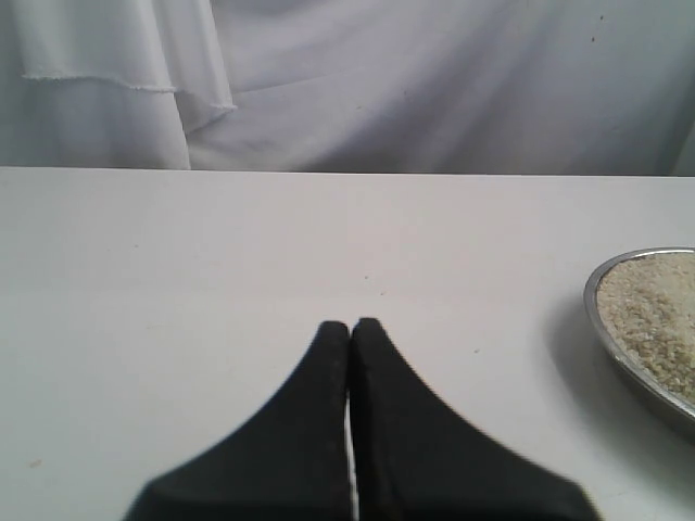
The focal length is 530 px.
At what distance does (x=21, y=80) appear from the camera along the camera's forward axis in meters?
0.690

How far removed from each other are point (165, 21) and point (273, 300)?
1.320 feet

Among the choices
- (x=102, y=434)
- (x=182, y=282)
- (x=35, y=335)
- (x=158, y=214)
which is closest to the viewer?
(x=102, y=434)

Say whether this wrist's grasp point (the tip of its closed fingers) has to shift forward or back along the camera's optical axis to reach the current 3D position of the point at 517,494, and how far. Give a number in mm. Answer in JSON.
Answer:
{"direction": "back", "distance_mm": 64}

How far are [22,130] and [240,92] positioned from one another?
29.7 centimetres

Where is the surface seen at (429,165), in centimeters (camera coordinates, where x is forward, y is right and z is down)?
(86.1, 13.5, -11.4)

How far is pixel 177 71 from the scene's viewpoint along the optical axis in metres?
0.684

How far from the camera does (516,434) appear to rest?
0.335m

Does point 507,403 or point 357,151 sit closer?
point 507,403

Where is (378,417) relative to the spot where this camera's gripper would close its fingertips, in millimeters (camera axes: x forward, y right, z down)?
(-41, 3, -5)

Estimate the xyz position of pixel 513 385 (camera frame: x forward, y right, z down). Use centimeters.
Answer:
(36.8, 11.5, 10.2)

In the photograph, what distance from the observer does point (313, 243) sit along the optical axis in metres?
0.521

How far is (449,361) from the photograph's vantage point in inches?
15.12

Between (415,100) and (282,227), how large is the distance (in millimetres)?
350

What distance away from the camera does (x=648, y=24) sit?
0.741 metres

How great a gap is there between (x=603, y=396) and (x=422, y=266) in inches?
7.11

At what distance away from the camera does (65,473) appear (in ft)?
1.035

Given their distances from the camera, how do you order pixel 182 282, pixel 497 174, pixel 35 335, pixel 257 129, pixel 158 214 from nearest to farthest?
pixel 35 335
pixel 182 282
pixel 158 214
pixel 257 129
pixel 497 174

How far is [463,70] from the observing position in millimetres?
768

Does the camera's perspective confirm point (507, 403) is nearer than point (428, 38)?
Yes

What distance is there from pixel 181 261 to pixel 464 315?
257 mm

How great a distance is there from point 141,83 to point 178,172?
0.387 ft

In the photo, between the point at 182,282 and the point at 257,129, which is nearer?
the point at 182,282

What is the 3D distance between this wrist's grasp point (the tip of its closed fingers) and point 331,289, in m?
0.340

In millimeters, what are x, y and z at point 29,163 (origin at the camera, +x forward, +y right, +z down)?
(756, -442, -102)

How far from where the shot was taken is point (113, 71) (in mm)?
661

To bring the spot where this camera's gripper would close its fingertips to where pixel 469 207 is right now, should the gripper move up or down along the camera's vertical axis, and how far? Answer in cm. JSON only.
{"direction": "up", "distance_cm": 6.3}
